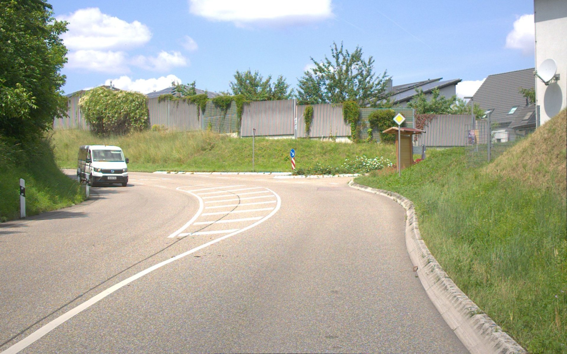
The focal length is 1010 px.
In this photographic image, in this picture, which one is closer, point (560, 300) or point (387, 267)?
point (560, 300)

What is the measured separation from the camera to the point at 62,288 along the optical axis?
460 inches

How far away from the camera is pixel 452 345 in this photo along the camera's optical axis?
843cm

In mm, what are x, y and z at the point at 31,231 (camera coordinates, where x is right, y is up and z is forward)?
(-5128, -1187, 20756)

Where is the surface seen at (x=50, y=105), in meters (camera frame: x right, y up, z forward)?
(-9.09, 2.66, 39.76)

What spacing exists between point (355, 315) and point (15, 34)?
30.2 m

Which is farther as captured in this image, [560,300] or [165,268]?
[165,268]

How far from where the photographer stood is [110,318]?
9575 mm

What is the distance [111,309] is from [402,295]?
348 cm

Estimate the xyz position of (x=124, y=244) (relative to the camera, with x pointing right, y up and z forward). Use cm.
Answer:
(-276, -125, 1784)

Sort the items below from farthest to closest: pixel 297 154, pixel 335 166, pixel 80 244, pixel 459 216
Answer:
pixel 297 154 > pixel 335 166 > pixel 80 244 > pixel 459 216

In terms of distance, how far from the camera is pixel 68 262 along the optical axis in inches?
573

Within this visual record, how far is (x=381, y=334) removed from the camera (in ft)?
29.5

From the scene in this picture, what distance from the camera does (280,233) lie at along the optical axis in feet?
67.9

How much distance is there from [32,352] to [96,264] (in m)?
6.58

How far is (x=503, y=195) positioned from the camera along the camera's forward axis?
773 inches

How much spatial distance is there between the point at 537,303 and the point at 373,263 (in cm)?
669

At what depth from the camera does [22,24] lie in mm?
38210

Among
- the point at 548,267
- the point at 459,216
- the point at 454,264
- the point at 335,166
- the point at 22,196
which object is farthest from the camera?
the point at 335,166

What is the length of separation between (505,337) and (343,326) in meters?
1.85

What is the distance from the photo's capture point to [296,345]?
332 inches

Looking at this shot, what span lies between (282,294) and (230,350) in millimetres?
3412

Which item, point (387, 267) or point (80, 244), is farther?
point (80, 244)
